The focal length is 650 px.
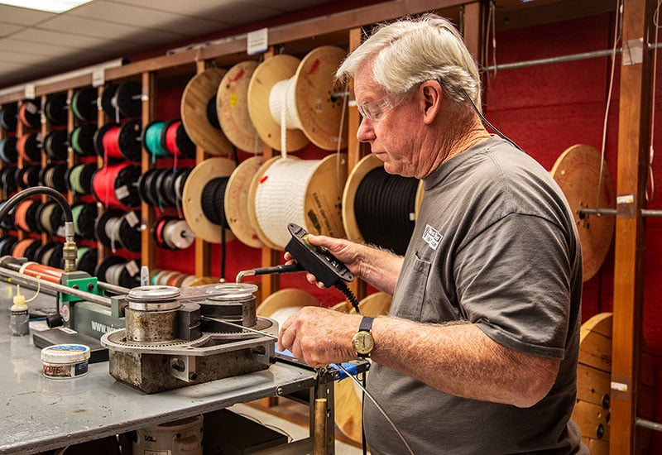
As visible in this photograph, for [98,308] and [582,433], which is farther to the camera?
[582,433]

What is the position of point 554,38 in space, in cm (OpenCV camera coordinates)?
(125, -106, 364)

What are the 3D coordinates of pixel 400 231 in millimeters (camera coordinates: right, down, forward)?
(369, 20, 3426)

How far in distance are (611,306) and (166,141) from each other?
11.7ft

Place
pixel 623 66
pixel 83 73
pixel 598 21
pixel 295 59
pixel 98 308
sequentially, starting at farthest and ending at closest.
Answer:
pixel 83 73 → pixel 295 59 → pixel 598 21 → pixel 623 66 → pixel 98 308

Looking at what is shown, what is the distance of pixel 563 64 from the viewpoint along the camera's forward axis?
12.0 ft

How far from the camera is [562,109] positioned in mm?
3656

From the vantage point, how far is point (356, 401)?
3.68m

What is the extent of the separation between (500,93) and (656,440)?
2090mm

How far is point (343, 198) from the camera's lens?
3.52 m

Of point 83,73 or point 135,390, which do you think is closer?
point 135,390

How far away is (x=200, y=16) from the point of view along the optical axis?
5289 mm

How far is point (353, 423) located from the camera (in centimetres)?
369

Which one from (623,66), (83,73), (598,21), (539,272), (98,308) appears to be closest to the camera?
(539,272)

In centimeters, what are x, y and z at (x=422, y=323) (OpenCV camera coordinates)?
(20, 22, 145)

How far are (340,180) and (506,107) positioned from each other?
1081 mm

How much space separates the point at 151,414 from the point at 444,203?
87 centimetres

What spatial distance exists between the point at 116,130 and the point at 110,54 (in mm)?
1441

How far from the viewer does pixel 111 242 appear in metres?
5.97

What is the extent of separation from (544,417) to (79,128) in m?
6.04

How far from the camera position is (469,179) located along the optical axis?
1.52 m

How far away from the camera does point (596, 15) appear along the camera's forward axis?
3473mm

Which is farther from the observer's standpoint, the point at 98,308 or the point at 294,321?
the point at 98,308
